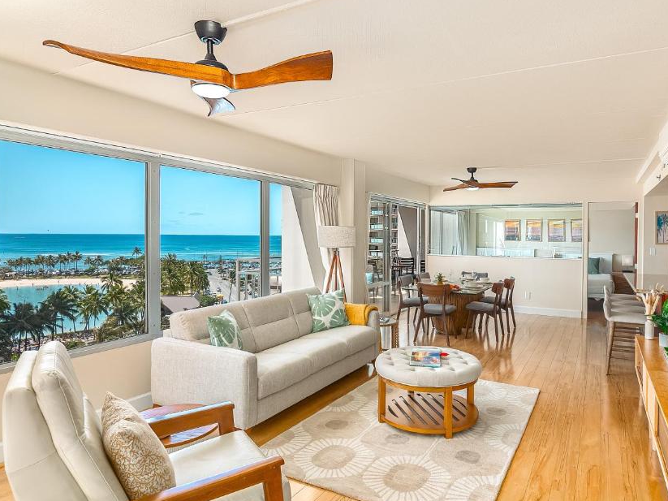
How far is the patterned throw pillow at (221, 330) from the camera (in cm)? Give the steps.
Endpoints: (224, 310), (224, 347)
Physical span ≈ 28.2 cm
Span in pixels = 347 - 310 = 37 px
Focal length ≈ 440 px
Depth = focal length * physical span / span in pixels = 440 * 28.2 / 37 = 335.4 cm
